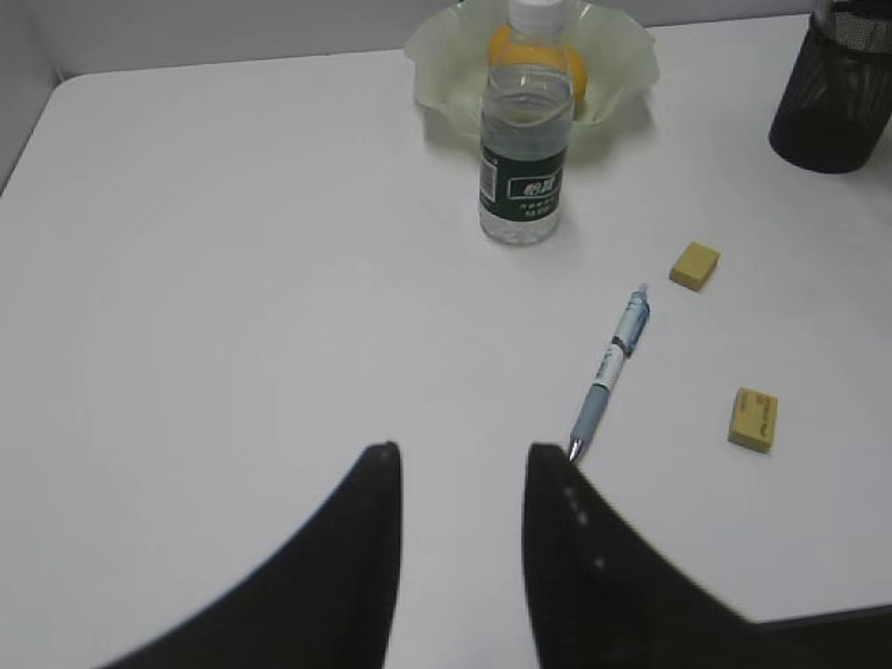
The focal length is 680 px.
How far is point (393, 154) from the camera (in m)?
0.578
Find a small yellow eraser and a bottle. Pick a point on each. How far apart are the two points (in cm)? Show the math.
Small yellow eraser: pixel (754, 417), depth ≈ 38.8 cm
Bottle: pixel (527, 98), depth ≈ 42.0 cm
Offset in the image plane ≈ 22.6 cm
Depth offset = 42.0 - 38.8 = 3.2 cm
Total distance = √(offset in the image plane² + depth offset²) = √(22.6² + 3.2²) = 22.8 cm
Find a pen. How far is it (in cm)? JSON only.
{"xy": [636, 314], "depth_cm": 44.5}
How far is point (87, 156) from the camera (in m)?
0.588
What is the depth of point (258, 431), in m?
0.403
